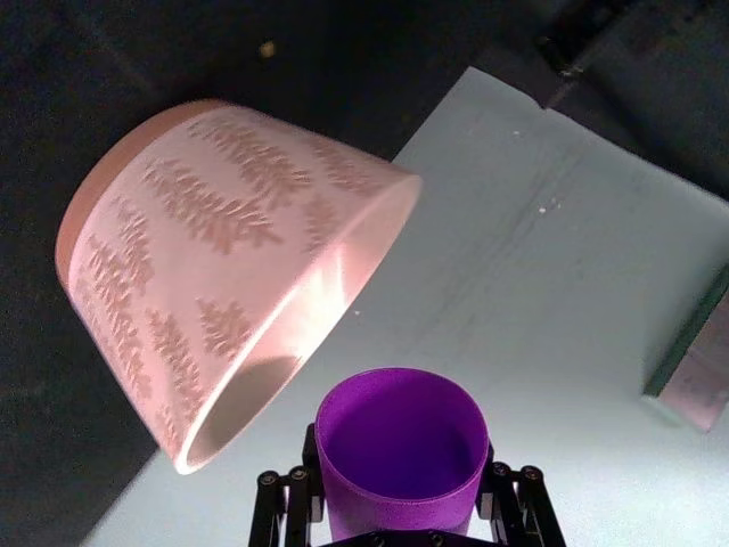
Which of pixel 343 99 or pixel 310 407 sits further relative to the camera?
pixel 310 407

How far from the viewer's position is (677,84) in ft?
2.110

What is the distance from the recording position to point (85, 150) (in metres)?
0.130

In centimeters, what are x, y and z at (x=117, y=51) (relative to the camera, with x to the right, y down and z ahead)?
(-6.6, -5.9, 11.9)

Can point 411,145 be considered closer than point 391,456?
No

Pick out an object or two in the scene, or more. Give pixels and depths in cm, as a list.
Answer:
- outer wall (228, 263): 11.5 cm

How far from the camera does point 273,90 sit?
0.631 feet

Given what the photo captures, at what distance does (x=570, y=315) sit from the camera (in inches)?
28.49

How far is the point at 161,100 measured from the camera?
0.142 m

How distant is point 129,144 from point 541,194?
2.383 ft

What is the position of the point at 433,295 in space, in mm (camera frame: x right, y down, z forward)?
(113, 35, 731)

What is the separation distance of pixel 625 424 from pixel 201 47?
31.04 inches

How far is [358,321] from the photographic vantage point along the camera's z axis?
2.386 feet

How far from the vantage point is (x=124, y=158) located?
135 millimetres

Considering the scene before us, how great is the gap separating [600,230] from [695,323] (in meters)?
0.205

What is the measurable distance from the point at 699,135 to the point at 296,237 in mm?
774

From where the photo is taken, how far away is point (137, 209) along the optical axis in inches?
5.02

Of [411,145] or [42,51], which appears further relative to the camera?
[411,145]
